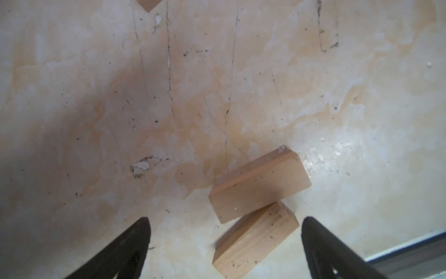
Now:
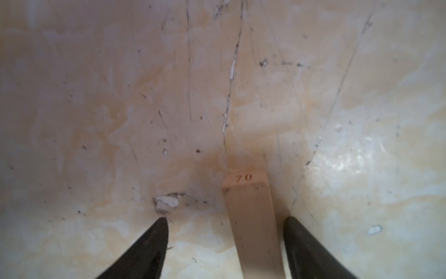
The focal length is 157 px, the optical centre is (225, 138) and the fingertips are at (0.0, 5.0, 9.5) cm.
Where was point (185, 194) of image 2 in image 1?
[152, 156]
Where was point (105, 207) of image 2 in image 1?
[96, 184]
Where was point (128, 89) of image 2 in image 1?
[105, 89]
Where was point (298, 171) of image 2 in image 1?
[223, 119]
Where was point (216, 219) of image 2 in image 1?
[177, 171]
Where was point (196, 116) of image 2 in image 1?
[151, 97]
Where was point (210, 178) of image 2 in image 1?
[167, 139]
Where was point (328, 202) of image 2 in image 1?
[247, 137]
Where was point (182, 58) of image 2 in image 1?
[137, 61]
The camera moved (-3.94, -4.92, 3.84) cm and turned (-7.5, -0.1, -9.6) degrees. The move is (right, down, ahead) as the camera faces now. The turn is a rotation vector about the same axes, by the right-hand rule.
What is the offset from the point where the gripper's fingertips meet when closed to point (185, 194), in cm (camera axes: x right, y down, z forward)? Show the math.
Match in image 1: (152, 156)
Lens distortion: small
Corrected for the turn = (152, 156) rotated by (7.5, 0.1, 9.6) degrees = (152, 123)
Shift in y = 123 - 194 = -71 px
Pixels from centre = 123 - 138 = -15 px
Depth = (focal length * move down - pixels from centre * move ahead) / shift = (157 * (-4.92) - (-15) * 3.84) / (-71) = (-772.44 - (-57.6)) / (-71) = -714.84 / (-71) = 10.1 cm
Right of the camera: about -2.6 cm
Down from the camera: about 3.4 cm
Offset = (right, down, depth) - fingertips = (-2.6, 3.4, 10.1) - (0.0, 5.0, 9.5) = (-2.6, -1.6, 0.6) cm
Between the fingers? maybe
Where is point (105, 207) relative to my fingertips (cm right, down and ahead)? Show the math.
Match in image 1: (96, 184)
Lens distortion: small
Corrected for the turn = (96, 184) rotated by (7.5, 0.1, 9.6) degrees = (95, 141)
Shift in y = 141 - 207 = -66 px
Pixels from centre = 141 - 138 = 3 px
Depth = (focal length * move down - pixels from centre * move ahead) / shift = (157 * (-4.92) - 3 * 3.84) / (-66) = (-772.44 - 11.52) / (-66) = -783.96 / (-66) = 11.9 cm
Right of the camera: about -9.1 cm
Down from the camera: about 5.0 cm
Offset = (right, down, depth) - fingertips = (-9.1, 5.0, 11.9) - (0.0, 5.0, 9.5) = (-9.1, 0.0, 2.4) cm
Between the fingers? no
